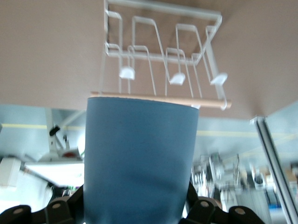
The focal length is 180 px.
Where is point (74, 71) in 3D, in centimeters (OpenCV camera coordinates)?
(-20.5, -11.4, 48.3)

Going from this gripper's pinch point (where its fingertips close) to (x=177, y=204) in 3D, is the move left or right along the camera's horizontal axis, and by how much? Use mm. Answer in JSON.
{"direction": "right", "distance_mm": 26}

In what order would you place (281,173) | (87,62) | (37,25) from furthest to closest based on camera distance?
(281,173)
(87,62)
(37,25)

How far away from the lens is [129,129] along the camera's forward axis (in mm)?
91

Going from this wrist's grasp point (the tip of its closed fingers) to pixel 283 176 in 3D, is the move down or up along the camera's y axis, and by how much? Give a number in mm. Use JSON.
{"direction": "down", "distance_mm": 184}

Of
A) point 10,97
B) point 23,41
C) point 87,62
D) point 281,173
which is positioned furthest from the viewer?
point 281,173

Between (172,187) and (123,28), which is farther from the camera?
(123,28)

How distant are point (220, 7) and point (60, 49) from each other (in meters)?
0.354

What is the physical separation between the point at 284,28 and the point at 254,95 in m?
0.296

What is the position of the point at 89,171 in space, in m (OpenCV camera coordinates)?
(-0.035, 0.033, 0.103)

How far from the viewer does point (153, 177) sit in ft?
0.312

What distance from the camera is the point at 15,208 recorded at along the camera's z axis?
4.10 inches

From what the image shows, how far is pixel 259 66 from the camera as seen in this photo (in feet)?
1.670

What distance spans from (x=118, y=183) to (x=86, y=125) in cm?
3.9

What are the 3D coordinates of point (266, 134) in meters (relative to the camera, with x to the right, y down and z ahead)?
(0.529, 0.091, 0.815)

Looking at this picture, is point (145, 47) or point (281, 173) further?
point (281, 173)

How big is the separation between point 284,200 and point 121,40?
0.802 metres

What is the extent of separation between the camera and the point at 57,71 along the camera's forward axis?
1.567 feet

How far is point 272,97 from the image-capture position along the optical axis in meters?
0.676

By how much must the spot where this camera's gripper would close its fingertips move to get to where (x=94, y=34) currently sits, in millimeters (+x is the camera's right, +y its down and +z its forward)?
(-109, -231, 219)

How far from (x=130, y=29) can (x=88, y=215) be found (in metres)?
0.362

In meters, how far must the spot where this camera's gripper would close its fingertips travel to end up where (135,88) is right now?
0.430

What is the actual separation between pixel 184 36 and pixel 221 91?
15.5 cm

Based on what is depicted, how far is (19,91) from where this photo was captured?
21.45 inches

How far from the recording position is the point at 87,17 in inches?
13.66

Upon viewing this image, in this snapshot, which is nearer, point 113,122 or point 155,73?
point 113,122

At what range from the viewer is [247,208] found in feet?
0.332
